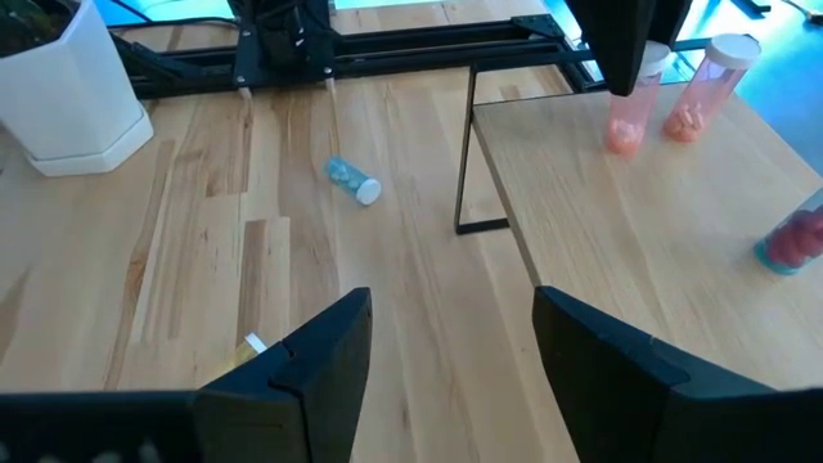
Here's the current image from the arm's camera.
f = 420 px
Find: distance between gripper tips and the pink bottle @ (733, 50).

Approximately 0.235 meters

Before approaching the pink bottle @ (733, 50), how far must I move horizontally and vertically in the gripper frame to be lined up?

Right by 0.163 meters / up by 0.069 meters

